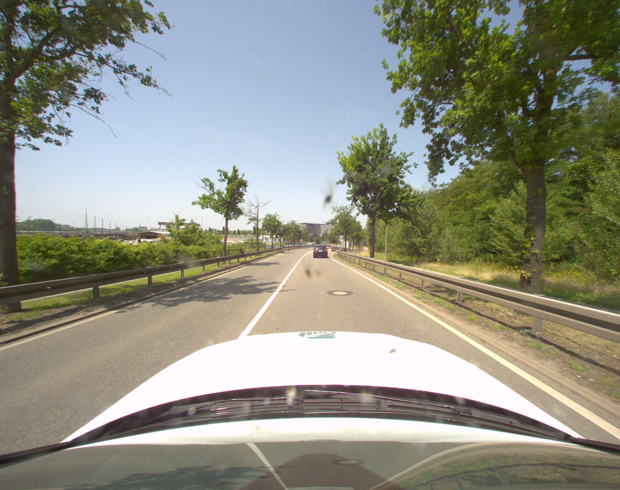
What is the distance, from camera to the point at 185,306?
5.86 metres

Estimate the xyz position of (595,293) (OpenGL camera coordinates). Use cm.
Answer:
(792, -137, -653)

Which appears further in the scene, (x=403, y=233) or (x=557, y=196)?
(x=403, y=233)

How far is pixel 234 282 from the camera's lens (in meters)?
9.74

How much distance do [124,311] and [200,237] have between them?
895 inches

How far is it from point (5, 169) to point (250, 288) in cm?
621

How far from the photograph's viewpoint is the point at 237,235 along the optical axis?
3031 inches

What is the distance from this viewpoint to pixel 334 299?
6.48m

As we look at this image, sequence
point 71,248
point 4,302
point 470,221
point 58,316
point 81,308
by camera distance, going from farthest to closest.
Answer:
point 470,221, point 71,248, point 81,308, point 58,316, point 4,302

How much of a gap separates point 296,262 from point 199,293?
1276 centimetres

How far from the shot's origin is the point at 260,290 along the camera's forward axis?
25.9ft

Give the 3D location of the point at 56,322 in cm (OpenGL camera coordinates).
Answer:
(-504, -151, -453)

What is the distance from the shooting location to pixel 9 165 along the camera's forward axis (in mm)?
4842

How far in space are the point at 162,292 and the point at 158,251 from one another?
8617 mm

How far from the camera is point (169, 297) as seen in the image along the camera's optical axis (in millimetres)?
6856

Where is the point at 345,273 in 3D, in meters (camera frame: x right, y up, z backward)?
(1.68, -1.59, -12.71)

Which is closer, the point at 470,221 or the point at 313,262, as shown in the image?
the point at 313,262

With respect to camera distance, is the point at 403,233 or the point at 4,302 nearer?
the point at 4,302

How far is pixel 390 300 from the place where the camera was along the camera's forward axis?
20.5 feet

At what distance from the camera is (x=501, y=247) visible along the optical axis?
1426cm

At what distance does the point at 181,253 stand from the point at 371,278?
45.3ft

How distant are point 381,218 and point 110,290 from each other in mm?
14659

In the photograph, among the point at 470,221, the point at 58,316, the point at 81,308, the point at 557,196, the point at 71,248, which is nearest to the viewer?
the point at 58,316
